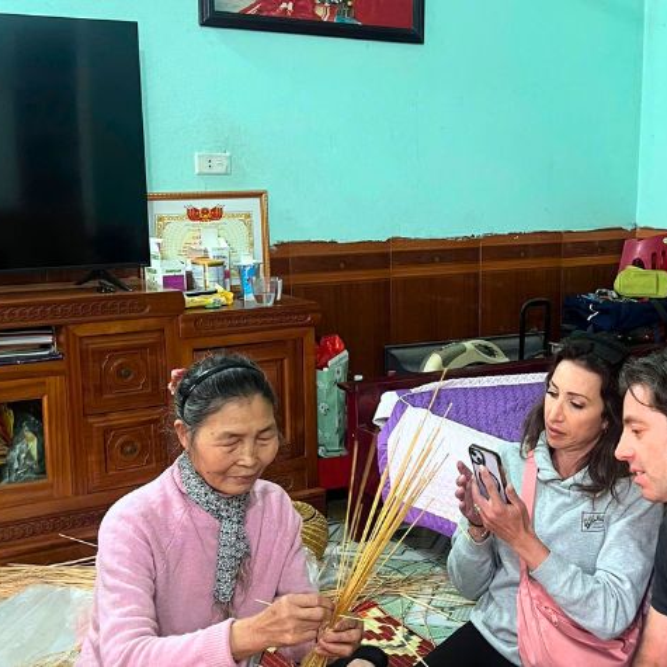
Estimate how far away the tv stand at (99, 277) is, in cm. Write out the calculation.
Edges: (76, 285), (128, 285)
Physical size ≈ 18.9 cm
Apparent size = 128 − 76 = 52 px
Focal length ≈ 1030 px
Depth = focal length × physical size ÷ apparent size = 1030 × 18.9 ÷ 52 = 374.4 cm
